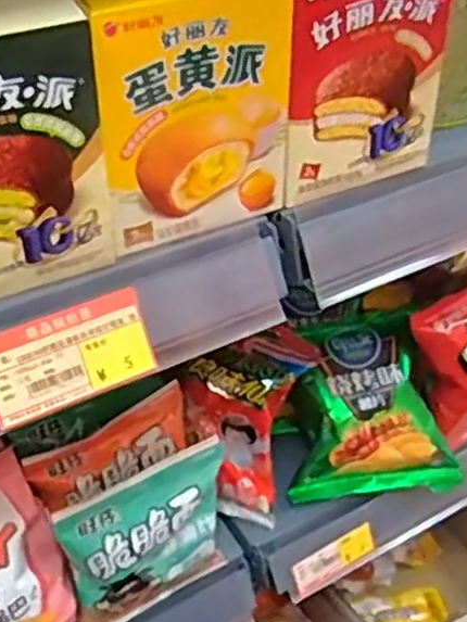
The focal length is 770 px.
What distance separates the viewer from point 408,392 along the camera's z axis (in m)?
0.542

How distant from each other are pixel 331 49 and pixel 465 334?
275 mm

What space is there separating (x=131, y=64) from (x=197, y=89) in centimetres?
3.2

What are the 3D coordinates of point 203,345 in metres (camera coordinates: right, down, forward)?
(-0.014, 0.015, 0.344)

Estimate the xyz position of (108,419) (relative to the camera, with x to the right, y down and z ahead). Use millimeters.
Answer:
(-81, 69, 491)

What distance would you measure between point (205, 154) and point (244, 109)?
0.98 inches

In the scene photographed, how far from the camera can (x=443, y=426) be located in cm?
58.6

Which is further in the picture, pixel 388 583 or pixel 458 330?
pixel 388 583

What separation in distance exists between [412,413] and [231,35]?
1.080 feet

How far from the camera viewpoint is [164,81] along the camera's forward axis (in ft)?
0.963

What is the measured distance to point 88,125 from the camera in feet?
0.930

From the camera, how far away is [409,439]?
1.799 feet

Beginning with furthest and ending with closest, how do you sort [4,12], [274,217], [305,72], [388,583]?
[388,583], [274,217], [305,72], [4,12]

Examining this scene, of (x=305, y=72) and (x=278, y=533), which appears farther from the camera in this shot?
(x=278, y=533)

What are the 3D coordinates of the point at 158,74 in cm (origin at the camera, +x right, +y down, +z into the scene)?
(-2.9, -9.1, 29.0)

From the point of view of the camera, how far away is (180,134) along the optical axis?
31.1cm

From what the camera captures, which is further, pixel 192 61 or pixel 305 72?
pixel 305 72

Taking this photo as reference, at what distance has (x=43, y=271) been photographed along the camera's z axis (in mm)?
311

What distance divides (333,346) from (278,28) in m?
0.288

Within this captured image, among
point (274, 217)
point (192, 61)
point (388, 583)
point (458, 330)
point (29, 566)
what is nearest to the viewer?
point (192, 61)

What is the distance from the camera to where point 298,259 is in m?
0.367

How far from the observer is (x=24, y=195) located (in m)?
0.285

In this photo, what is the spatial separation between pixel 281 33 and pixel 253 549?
0.352 m
